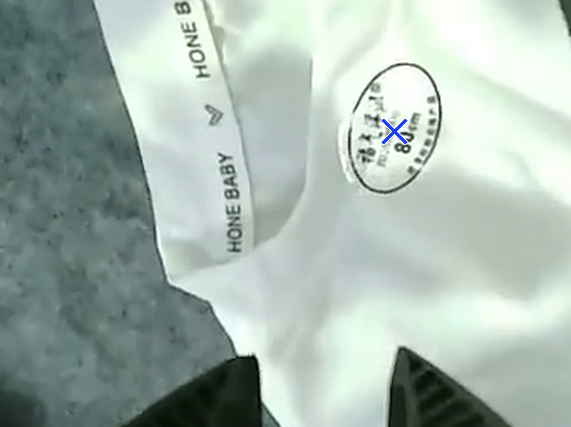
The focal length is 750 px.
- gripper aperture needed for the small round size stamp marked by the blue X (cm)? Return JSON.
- {"value_cm": 2.3}
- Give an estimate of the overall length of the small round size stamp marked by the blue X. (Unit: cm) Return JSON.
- {"value_cm": 3.3}
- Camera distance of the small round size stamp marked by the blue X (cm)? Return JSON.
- {"value_cm": 19.2}
